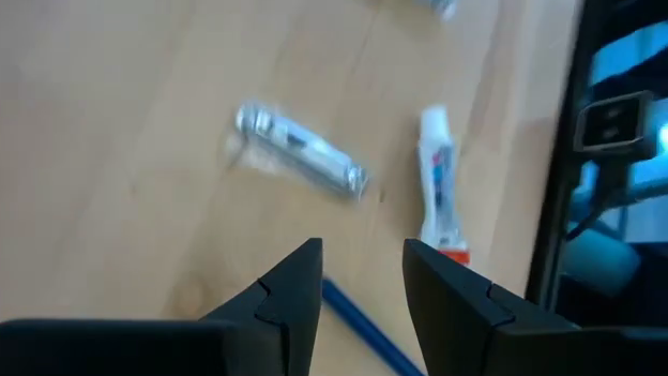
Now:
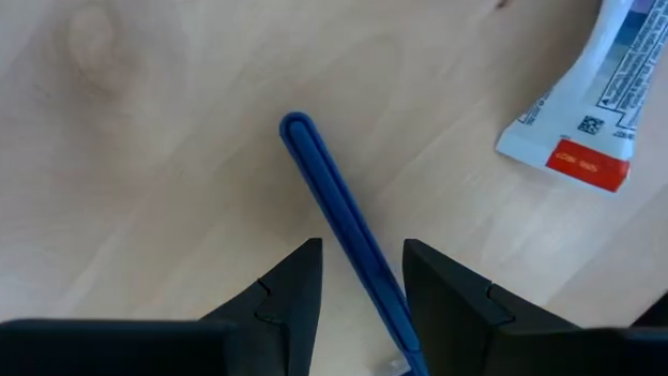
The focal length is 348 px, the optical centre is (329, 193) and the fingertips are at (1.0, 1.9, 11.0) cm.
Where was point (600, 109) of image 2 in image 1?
[444, 232]
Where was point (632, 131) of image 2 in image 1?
[461, 237]
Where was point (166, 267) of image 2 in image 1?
out of view
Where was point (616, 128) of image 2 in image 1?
[454, 238]
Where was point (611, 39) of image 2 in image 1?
[433, 204]
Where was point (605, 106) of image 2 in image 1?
[446, 230]
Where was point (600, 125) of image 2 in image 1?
[448, 239]
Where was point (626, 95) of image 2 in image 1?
[450, 224]
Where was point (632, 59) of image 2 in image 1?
[444, 211]
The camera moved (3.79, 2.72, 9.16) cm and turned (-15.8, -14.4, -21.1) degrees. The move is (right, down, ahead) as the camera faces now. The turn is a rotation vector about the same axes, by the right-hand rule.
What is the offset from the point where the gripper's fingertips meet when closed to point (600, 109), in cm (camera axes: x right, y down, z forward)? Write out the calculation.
In image 1: (444, 232)
Lens distortion: small
With the camera's turn undone = (444, 232) rotated by (15.8, 14.4, 21.1) degrees = (542, 197)
Shift in y = 197 - 109 = 88 px
Pixels from centre = 197 - 193 = 4 px
Depth = (focal length · move down - pixels from centre · move ahead) / shift = (348 · 2.72 - 4 · 9.16) / 88 = (946.56 - 36.64) / 88 = 909.92 / 88 = 10.3 cm
Right of the camera = (x - centre x) · depth / focal length = (600 - 329) · 10.3 / 348 = 8.0 cm
Down from the camera = (y - centre y) · depth / focal length = (109 - 193) · 10.3 / 348 = -2.5 cm
Offset = (right, down, depth) - fingertips = (8.0, -2.5, 10.3) - (1.0, 1.9, 11.0) = (7.0, -4.4, -0.7) cm
If I closed now, would that point be between the fingertips? no
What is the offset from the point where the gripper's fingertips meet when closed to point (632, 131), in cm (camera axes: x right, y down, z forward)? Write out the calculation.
In image 1: (461, 237)
Lens distortion: small
With the camera's turn undone = (461, 237) rotated by (15.8, 14.4, 21.1) degrees = (558, 209)
Shift in y = 209 - 131 = 78 px
Pixels from centre = 209 - 193 = 16 px
Depth = (focal length · move down - pixels from centre · move ahead) / shift = (348 · 2.72 - 16 · 9.16) / 78 = (946.56 - 146.56) / 78 = 800 / 78 = 10.3 cm
Right of the camera = (x - centre x) · depth / focal length = (632 - 329) · 10.3 / 348 = 9.0 cm
Down from the camera = (y - centre y) · depth / focal length = (131 - 193) · 10.3 / 348 = -1.8 cm
Offset = (right, down, depth) - fingertips = (9.0, -1.8, 10.3) - (1.0, 1.9, 11.0) = (8.0, -3.7, -0.7) cm
If I closed now, would that point be between the fingertips? no
